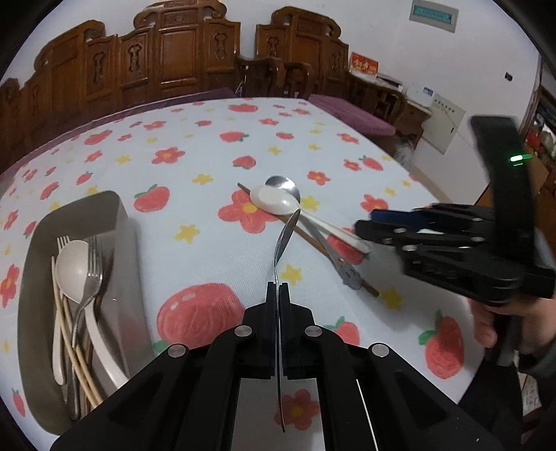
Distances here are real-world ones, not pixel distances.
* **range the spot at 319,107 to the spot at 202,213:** 0.905 m
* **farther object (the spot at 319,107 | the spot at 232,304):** the spot at 319,107
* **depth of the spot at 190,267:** 0.182 m
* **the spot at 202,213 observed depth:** 0.226 m
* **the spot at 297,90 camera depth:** 0.779 m
